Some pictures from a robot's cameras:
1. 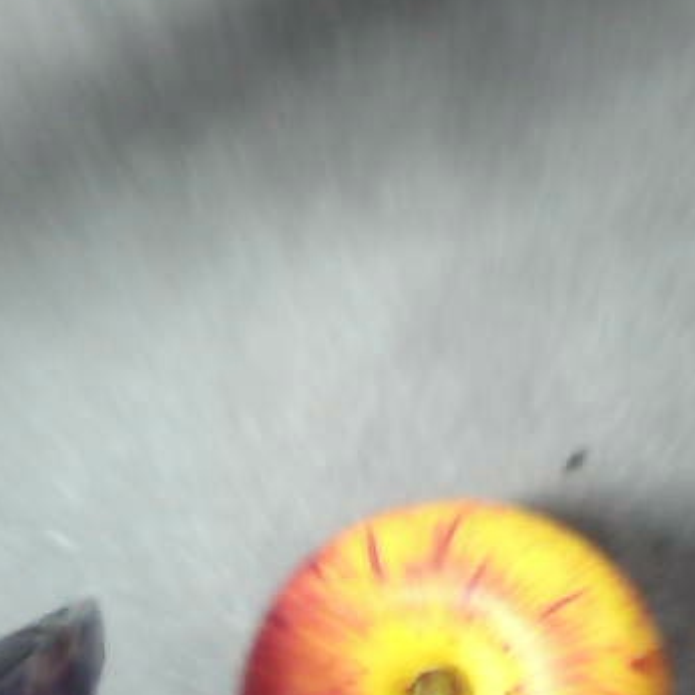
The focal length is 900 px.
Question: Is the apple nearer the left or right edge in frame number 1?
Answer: Right

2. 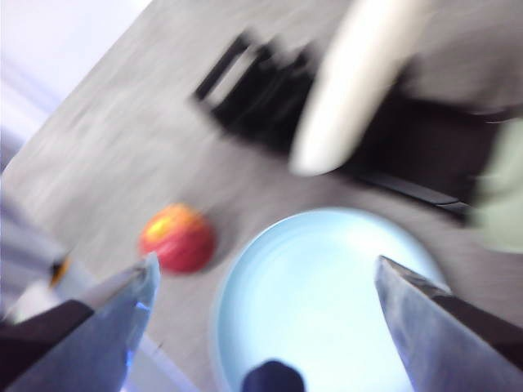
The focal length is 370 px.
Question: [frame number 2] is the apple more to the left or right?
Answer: Left

